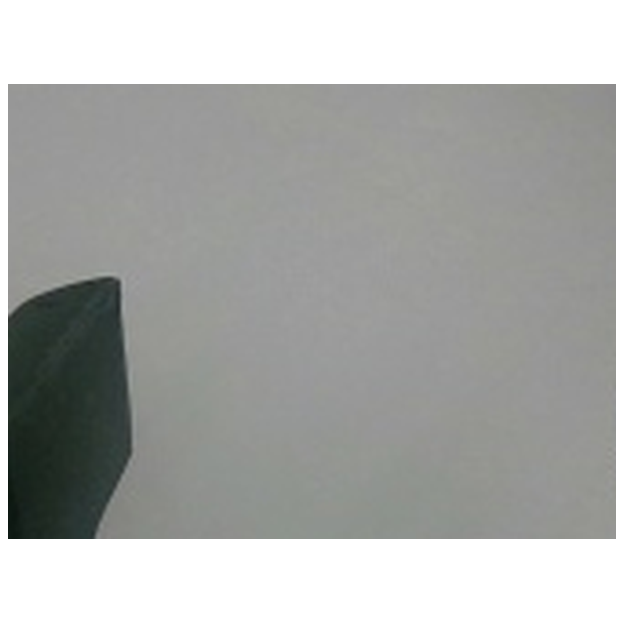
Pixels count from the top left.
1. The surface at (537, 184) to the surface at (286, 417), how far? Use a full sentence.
The real-world distance between the surface at (537, 184) and the surface at (286, 417) is approximately 0.15 m.
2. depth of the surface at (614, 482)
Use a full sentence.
The range from the camera to the surface at (614, 482) is 0.20 m.
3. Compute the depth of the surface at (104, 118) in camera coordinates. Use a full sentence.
The camera is separated from the surface at (104, 118) by 0.29 m.
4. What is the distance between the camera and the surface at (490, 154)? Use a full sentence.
The distance between the lens and the surface at (490, 154) is 0.30 m.
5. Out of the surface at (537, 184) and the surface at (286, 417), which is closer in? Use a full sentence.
Measured from the camera, the closer of the surface at (537, 184) and the surface at (286, 417) is the surface at (286, 417).
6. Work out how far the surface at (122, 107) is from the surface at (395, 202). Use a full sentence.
The Euclidean distance from the surface at (122, 107) to the surface at (395, 202) measures 0.11 m.
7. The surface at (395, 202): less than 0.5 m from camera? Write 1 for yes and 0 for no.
1
